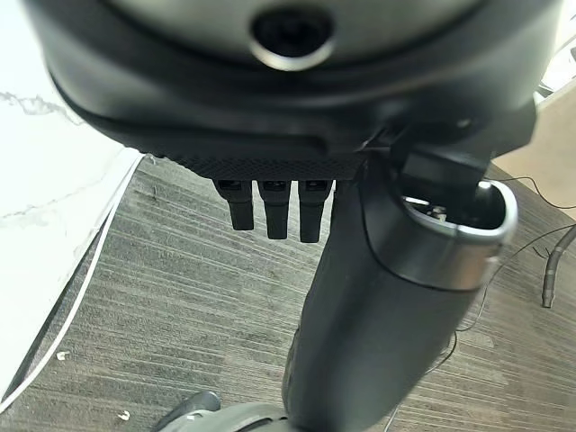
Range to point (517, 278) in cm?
101.3

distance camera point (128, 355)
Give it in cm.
47.5

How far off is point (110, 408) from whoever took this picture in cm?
44.4

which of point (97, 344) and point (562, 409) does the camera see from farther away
point (562, 409)

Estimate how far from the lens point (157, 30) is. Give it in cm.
4.5

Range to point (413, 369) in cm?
7.9

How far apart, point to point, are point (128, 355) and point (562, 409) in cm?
125.2

